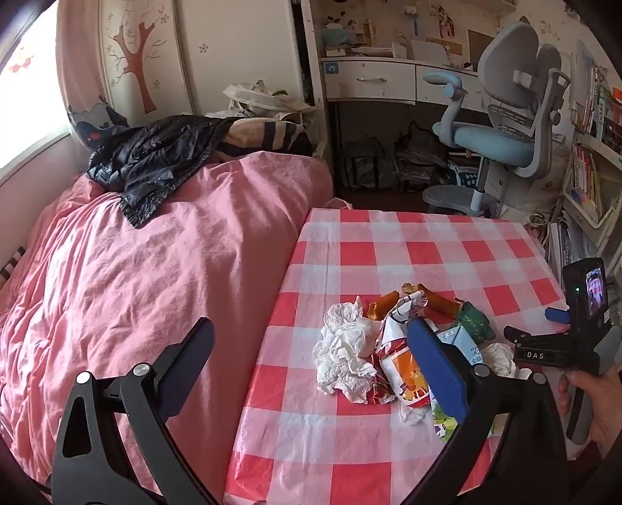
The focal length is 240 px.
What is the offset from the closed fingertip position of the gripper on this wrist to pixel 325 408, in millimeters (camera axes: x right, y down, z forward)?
(17, 124, 75)

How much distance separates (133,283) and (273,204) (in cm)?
29.3

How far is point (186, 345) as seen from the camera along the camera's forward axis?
0.08m

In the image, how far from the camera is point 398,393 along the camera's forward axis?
7.50 inches

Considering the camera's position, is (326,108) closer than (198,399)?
No

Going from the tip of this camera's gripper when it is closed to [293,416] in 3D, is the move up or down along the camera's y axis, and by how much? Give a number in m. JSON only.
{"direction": "down", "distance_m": 0.131}

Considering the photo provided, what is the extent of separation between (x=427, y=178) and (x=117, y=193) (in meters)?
1.55

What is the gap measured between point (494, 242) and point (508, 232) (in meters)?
0.06

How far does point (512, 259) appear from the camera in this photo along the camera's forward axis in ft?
1.04

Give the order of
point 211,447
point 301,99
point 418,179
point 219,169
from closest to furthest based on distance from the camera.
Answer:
point 211,447 < point 219,169 < point 301,99 < point 418,179

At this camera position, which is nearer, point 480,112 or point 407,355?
point 407,355

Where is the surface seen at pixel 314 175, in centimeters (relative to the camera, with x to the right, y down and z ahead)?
(1.2, -18.5, 55.8)

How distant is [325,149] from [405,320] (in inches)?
33.67

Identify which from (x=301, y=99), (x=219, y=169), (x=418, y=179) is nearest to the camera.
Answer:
(x=219, y=169)

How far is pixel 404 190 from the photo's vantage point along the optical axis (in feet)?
4.38

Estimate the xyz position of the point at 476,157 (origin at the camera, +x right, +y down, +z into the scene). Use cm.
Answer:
(104.8, -59.5, 115.3)

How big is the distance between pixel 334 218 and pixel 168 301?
31.9 centimetres

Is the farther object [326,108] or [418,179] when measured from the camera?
[418,179]

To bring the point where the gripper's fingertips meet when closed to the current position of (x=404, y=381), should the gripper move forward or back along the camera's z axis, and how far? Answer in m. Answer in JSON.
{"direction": "forward", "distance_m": 0.059}

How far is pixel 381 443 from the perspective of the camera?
0.17m

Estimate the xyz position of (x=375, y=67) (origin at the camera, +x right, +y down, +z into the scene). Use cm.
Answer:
(28.2, -79.2, 76.8)

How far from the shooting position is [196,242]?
341 millimetres

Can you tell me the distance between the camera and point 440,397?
70mm

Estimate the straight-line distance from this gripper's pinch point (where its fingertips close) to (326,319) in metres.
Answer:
0.16

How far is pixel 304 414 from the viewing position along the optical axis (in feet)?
0.66

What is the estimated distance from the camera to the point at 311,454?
0.17 metres

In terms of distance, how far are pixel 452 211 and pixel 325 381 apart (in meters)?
0.95
